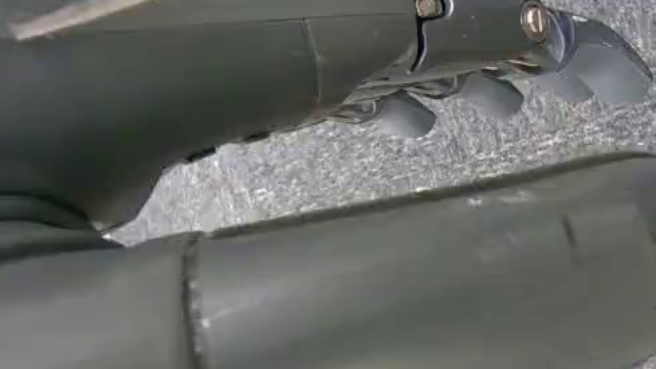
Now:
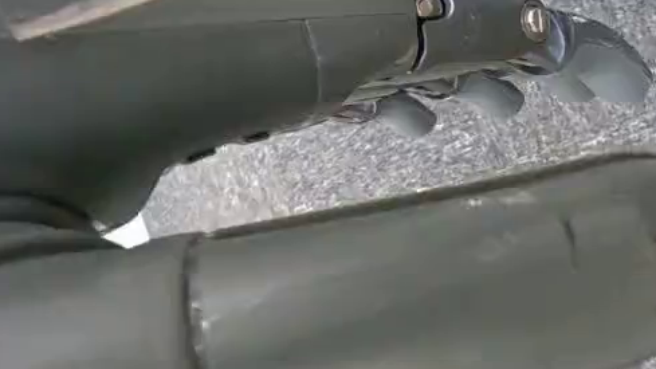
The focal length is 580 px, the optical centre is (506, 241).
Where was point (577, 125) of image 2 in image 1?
[534, 125]
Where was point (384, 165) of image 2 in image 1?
[346, 153]
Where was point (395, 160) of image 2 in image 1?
[357, 148]
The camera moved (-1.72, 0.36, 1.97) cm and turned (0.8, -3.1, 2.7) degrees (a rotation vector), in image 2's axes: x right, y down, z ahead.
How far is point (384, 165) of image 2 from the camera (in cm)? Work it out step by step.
Same point in image 1: (346, 153)
Lens distortion: small
Without the rotation = (346, 153) rotated by (-0.8, 3.1, -2.7) degrees = (376, 169)
Shift in x = 376 − 384 = -8 px, too small to triangulate
Depth ≈ 90.1 cm
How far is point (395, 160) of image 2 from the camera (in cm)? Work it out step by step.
Same point in image 1: (357, 148)
Lens distortion: small
Without the rotation = (357, 148) rotated by (-0.8, 3.1, -2.7) degrees = (386, 164)
Shift in x = 386 − 395 = -9 px, too small to triangulate
Depth ≈ 88.6 cm
